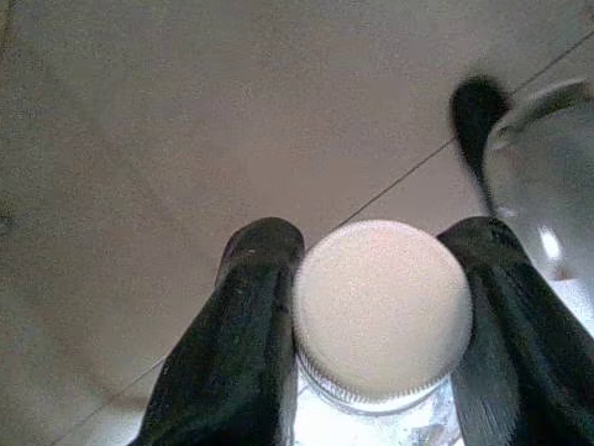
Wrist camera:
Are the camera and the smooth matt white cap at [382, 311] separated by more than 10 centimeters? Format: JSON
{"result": false}
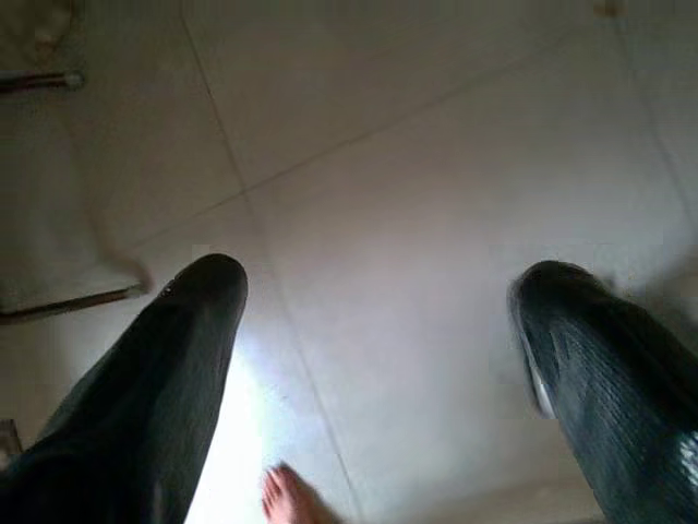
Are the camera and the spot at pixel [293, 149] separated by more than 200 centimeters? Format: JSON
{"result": false}
